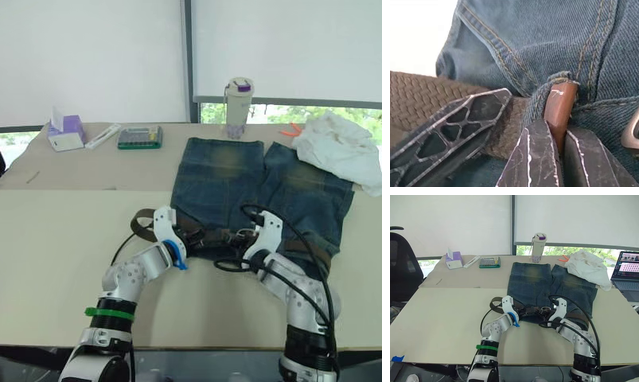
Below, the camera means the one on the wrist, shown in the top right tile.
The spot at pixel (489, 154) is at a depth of 148 millimetres.
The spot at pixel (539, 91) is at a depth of 128 millimetres.
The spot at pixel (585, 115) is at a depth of 115 millimetres.
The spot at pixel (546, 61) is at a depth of 145 millimetres.
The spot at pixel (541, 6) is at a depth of 168 millimetres.
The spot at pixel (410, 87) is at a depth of 169 millimetres.
